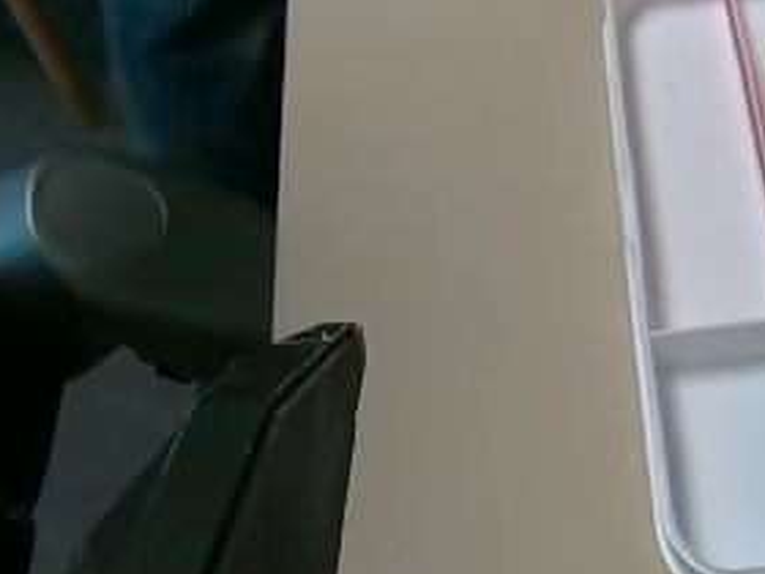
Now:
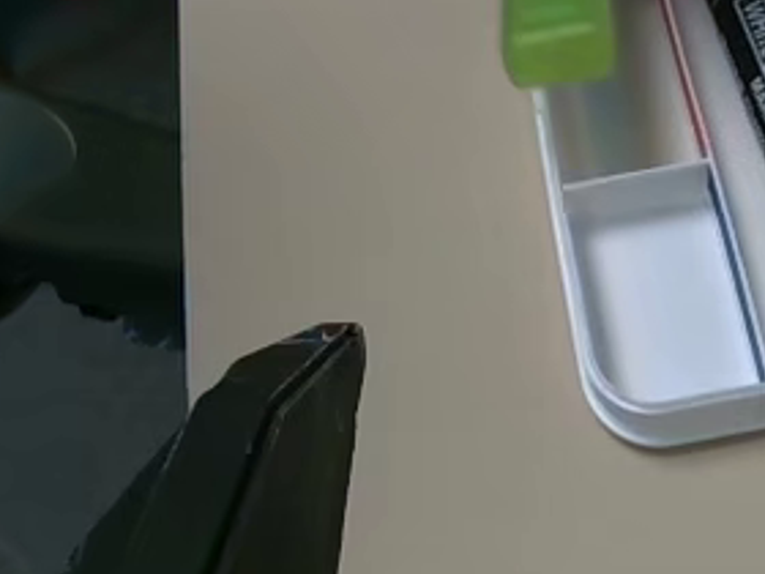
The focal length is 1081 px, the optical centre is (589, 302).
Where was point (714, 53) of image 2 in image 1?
out of view
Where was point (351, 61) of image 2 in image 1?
[447, 182]
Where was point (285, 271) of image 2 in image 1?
[370, 394]
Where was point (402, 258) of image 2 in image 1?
[486, 390]
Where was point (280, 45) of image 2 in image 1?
[379, 160]
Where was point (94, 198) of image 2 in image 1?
[180, 267]
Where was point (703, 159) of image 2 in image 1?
out of view
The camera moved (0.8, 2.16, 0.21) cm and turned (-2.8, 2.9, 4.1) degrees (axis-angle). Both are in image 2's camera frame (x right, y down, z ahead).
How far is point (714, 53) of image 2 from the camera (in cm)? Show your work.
Match in image 1: out of view, so can't triangulate
Depth by eye ≈ 28.3 cm
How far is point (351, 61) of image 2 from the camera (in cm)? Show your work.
Match in image 1: (447, 182)
Lens distortion: small
With the camera's turn undone = (447, 182) rotated by (2.8, -2.9, -4.1) degrees = (380, 140)
Parallax in y = 140 - 61 = 79 px
Pixels from centre = 140 - 302 = -162 px
Depth = (focal length · move down - pixels from centre · move ahead) / parallax = (1081 · 2.16 - (-162) · 0.21) / 79 = (2334.96 - (-34.02)) / 79 = 2368.98 / 79 = 30.0 cm
